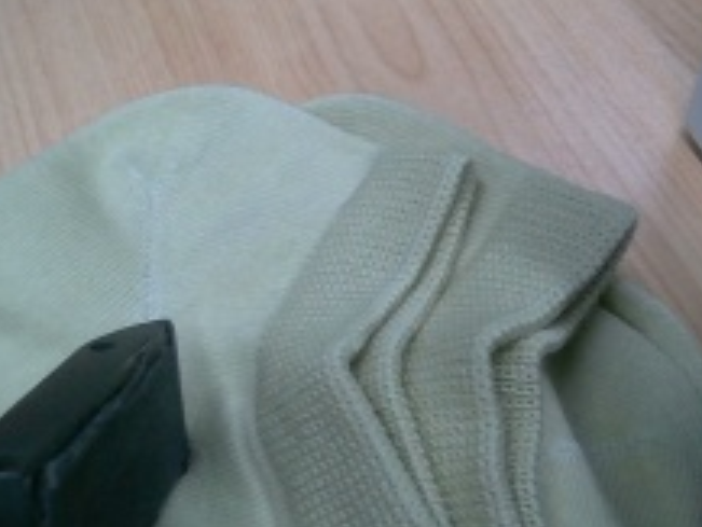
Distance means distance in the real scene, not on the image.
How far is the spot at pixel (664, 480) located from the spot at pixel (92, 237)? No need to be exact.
98mm.
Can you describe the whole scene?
Soft, pale green knitted items that look like socks lie on a light brown wood-grain surface, with their ribbed, folded edges near the middle. A dark gripper finger comes in from the lower left, and a small piece of a grey object shows at the right edge.
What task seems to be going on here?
The gripper seems to be handling or about to pick up the soft knitted items.
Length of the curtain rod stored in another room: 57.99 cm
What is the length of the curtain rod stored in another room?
The curtain rod is 57.99 cm long.
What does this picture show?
It shows pale green knitted fabric with ribbed cuffs, apparently socks, lying on a wood-grain surface with a dark gripper finger at the lower left.
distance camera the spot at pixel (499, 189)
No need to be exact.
110mm.
